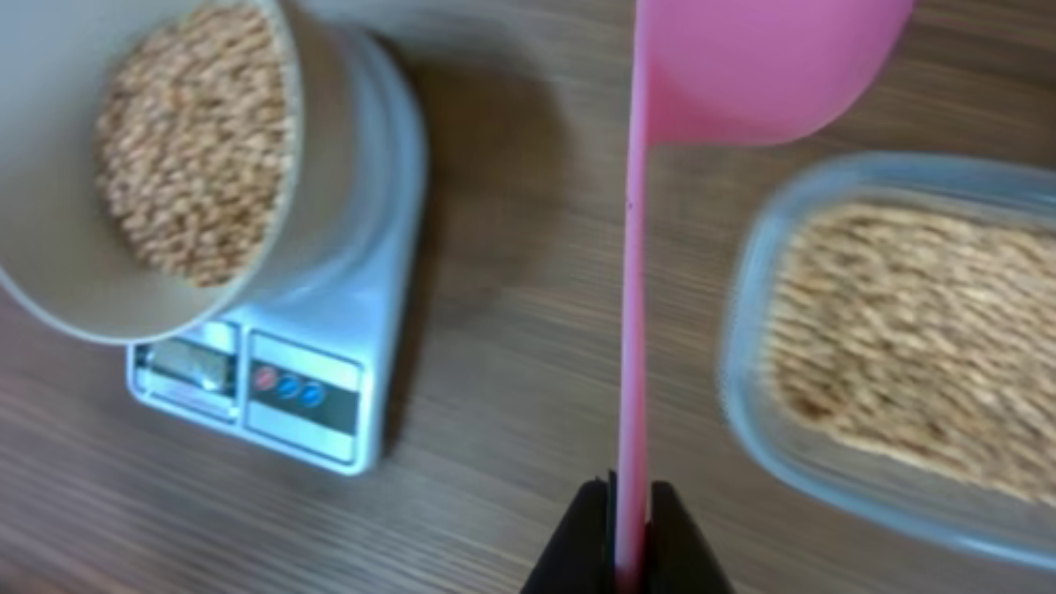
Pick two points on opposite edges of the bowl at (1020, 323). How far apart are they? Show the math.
Physical size ≈ 12.1 cm
Edge pixels: (970, 549), (1055, 172)
Size in pixels = √((1055 - 970)² + (549 - 172)²) = 386 px
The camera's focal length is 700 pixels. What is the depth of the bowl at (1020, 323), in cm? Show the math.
Depth = focal length × physical size / size in pixels = 700 × 12.1 / 386 = 21.9 cm
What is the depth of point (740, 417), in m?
0.234
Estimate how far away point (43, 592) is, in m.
0.414
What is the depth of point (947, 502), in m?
0.234
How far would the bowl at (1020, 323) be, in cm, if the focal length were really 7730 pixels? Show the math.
Depth = focal length × physical size / size in pixels = 7730 × 12.1 / 386 = 242.3 cm
